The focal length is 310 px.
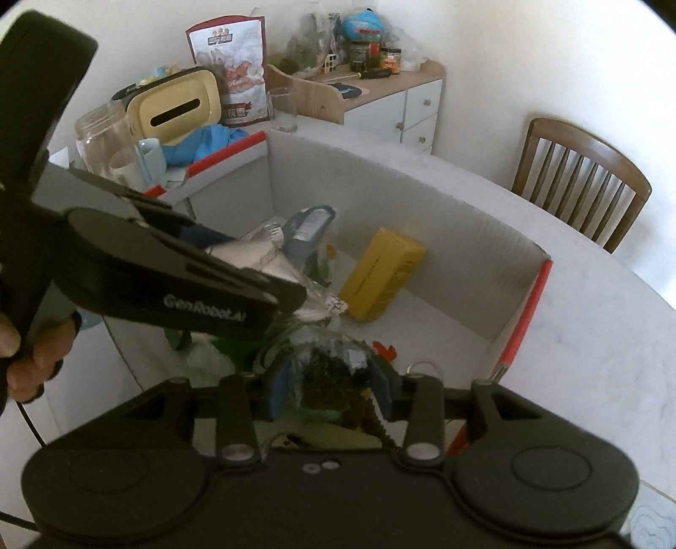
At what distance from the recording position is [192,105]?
17.36 inches

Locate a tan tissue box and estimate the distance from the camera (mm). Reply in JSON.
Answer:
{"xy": [175, 108], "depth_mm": 418}

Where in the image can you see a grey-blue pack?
(306,230)

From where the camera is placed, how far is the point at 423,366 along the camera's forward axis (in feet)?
0.765

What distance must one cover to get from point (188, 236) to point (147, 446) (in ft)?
0.504

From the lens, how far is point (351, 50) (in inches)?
28.04

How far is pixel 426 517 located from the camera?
0.039 metres

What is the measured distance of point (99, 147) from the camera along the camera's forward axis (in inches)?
8.35

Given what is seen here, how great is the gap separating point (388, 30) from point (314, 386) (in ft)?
3.667

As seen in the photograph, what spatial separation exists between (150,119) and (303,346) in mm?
489

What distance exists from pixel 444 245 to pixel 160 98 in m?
0.482

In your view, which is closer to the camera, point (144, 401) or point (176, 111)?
point (144, 401)

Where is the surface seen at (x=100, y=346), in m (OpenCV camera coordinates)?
(-0.227, 0.057, 0.243)

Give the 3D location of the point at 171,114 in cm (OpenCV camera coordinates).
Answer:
(-27.0, -29.2, 41.9)

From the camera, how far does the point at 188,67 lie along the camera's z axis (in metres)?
0.386

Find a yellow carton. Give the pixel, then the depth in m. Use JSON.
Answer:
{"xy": [382, 275], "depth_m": 0.226}

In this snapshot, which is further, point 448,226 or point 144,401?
point 448,226

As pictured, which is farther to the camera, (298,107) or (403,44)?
(403,44)

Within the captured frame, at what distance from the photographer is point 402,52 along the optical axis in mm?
725

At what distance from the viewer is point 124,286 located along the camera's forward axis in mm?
79
